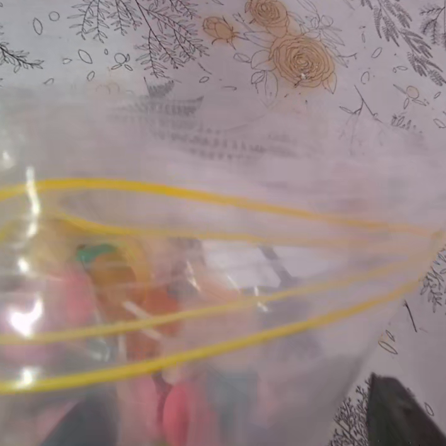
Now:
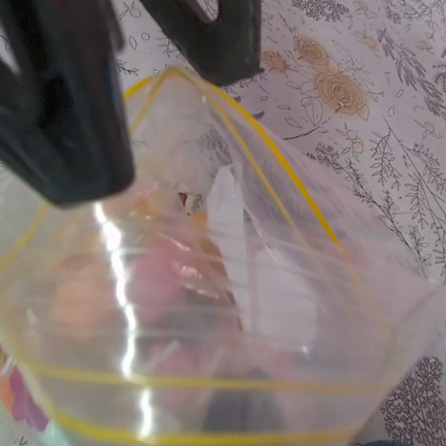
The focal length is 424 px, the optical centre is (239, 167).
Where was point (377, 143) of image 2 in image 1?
[346, 121]
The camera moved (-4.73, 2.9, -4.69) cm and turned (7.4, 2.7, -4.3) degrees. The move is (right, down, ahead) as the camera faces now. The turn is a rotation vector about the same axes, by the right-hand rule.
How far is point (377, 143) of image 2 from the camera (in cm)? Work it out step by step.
Same point in image 1: (346, 121)
Lens distortion: small
Without the rotation = (346, 121) rotated by (-7.4, -2.7, 4.3) degrees = (326, 183)
Shift in x = 326 − 377 = -51 px
Pixels from centre = 326 − 239 = 87 px
Depth = (focal length × move right − pixels from centre × move ahead) ÷ shift = (424 × (-4.73) − 87 × (-4.69)) ÷ (-51) = (-2005.52 − (-408.03)) ÷ (-51) = -1597.49 ÷ (-51) = 31.3 cm
